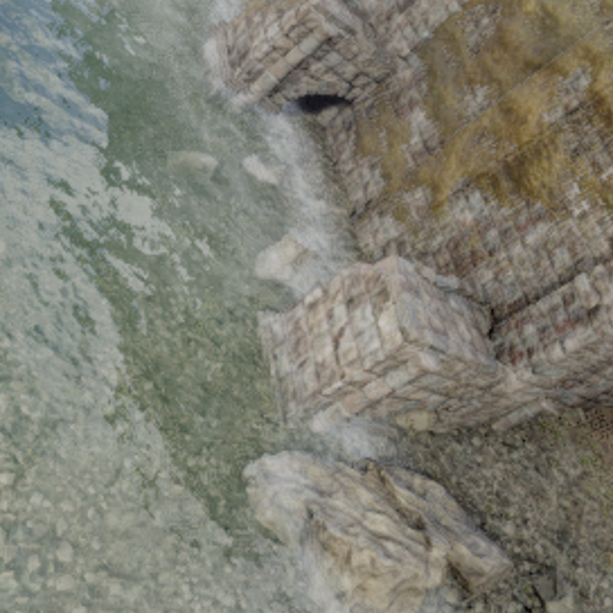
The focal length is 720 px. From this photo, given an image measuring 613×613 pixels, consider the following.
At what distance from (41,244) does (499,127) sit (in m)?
9.82

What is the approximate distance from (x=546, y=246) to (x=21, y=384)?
1002cm

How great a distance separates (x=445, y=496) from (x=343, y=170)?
9451 millimetres

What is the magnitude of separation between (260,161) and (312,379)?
644 centimetres

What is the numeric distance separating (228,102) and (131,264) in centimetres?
690

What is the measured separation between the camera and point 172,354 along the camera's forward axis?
516 inches

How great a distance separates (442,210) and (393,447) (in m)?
5.70

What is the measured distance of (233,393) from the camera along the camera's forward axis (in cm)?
1336

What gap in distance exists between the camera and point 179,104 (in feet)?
57.9

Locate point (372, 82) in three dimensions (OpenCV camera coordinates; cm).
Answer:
(189, -621, 1918)

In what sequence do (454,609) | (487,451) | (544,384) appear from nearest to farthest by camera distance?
(454,609) < (544,384) < (487,451)

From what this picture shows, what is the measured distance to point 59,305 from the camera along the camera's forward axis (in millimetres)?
12347

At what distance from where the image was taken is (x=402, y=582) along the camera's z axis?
11664 mm

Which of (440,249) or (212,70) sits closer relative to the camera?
(440,249)

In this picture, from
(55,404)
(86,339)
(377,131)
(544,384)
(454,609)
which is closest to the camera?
(55,404)

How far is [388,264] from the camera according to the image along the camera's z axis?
13.3 meters

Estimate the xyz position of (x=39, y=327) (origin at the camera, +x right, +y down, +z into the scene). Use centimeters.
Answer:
(-400, 24, 1186)

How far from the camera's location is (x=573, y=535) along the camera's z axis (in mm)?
15438

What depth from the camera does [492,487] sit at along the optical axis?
600 inches

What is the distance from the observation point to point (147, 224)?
14.7 m

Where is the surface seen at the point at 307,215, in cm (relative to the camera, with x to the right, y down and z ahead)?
(12, -232, 1780)

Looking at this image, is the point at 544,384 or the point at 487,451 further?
the point at 487,451
